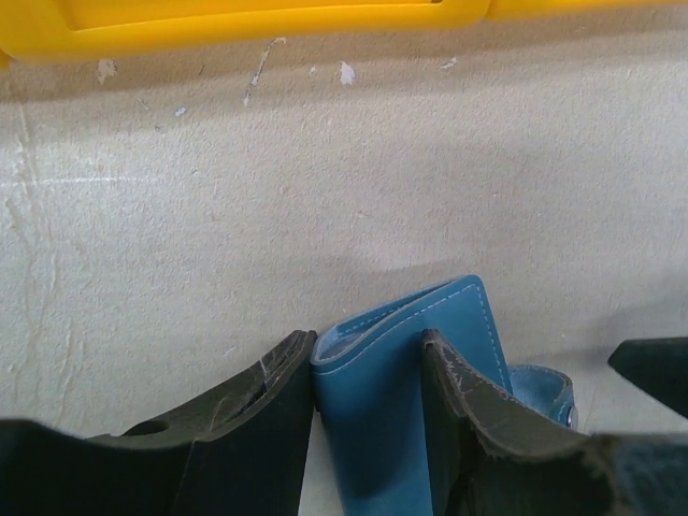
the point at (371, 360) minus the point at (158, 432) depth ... 6.3 cm
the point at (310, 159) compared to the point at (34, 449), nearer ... the point at (34, 449)
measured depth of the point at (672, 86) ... 17.4 cm
